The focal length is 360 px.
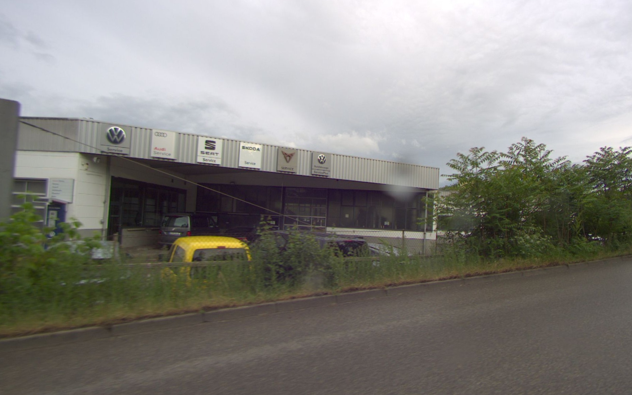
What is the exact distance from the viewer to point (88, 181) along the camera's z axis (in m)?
16.3

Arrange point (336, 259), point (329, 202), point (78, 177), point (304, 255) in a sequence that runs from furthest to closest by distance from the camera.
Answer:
point (329, 202), point (78, 177), point (304, 255), point (336, 259)

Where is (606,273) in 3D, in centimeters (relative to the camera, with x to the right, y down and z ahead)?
(661, 165, 789)

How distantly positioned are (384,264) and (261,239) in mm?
2516

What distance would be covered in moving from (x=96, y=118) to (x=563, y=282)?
17.7 metres

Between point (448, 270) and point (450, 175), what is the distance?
139 inches

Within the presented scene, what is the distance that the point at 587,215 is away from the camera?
12.1 meters

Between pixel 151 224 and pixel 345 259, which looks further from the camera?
pixel 151 224

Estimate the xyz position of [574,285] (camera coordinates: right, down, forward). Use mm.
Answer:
(4896, 1604, 6600)

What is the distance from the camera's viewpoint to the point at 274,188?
24.7 m

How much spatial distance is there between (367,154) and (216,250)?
1625cm

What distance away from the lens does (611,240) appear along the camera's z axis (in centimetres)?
1149

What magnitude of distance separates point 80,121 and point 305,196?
1351cm

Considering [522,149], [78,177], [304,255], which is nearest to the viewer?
[304,255]

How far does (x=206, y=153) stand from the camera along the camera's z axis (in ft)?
57.3

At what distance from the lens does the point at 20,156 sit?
1574cm

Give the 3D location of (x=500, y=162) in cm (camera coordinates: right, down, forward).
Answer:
(492, -89, 935)

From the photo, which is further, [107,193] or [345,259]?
[107,193]

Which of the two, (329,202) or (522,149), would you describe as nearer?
(522,149)

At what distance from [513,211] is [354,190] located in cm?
1426

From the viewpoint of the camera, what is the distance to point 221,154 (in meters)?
17.9

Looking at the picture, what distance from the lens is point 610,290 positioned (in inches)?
248

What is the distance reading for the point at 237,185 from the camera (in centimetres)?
2499
